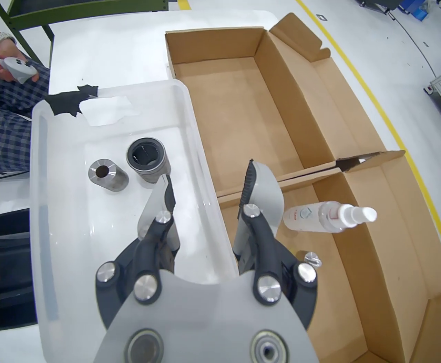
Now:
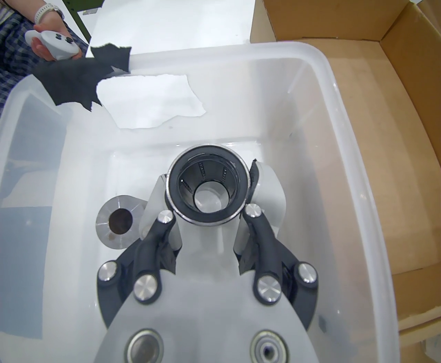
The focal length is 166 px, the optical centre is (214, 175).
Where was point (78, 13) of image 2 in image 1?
[20, 31]
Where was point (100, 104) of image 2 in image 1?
[81, 113]
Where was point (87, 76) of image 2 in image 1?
[75, 100]
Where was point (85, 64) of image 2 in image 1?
[75, 94]
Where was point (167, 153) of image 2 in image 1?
[122, 139]
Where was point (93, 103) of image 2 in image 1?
[77, 112]
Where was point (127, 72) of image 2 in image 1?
[96, 96]
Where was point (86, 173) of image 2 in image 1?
[68, 158]
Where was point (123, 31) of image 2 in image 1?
[75, 58]
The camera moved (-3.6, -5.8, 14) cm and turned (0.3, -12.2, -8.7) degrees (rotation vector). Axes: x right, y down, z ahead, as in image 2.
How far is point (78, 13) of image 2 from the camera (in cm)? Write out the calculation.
Match in image 1: (20, 31)
Lens distortion: too large to triangulate
Depth by eye ≈ 57.4 cm
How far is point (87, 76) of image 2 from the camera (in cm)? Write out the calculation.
Match in image 1: (75, 100)
Lens distortion: too large to triangulate
Depth by eye ≈ 10.1 cm
